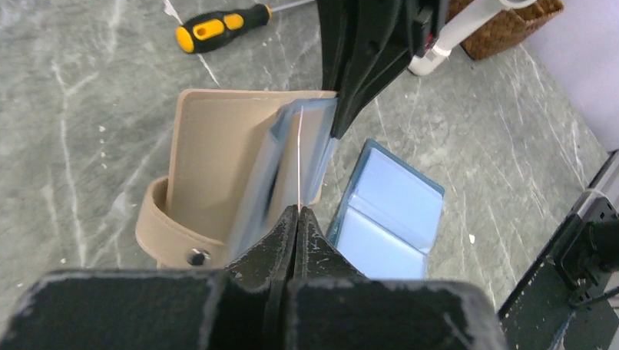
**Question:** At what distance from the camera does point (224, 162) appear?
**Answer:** 15.7 cm.

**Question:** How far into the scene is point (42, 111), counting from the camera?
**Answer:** 23.4 cm.

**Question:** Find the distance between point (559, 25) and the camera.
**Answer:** 60.7 cm.

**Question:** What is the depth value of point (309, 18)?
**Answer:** 38.1 cm.

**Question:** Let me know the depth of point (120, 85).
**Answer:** 26.3 cm.

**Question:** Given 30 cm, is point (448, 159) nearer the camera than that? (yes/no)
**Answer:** No.

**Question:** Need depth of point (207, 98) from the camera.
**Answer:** 14.5 cm.

